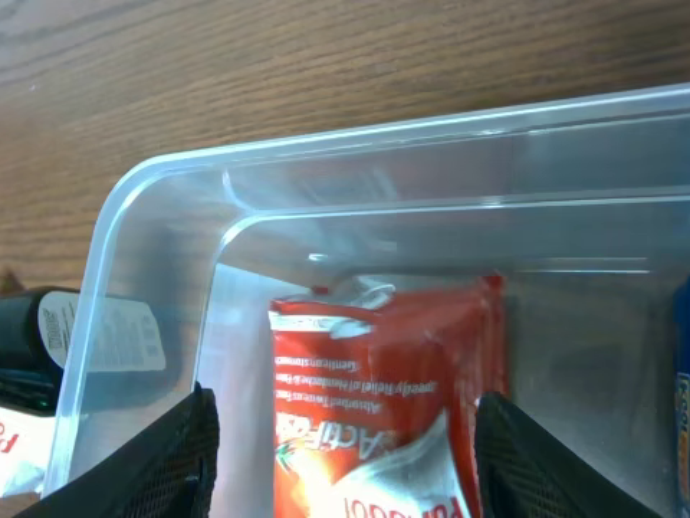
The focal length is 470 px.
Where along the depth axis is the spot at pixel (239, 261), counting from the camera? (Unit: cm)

13.9

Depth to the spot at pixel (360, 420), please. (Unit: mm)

120

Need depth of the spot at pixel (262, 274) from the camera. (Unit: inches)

5.8

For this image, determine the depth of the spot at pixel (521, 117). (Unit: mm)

72

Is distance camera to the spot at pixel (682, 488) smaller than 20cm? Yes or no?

yes

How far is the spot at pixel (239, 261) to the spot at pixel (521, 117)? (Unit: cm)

9.2

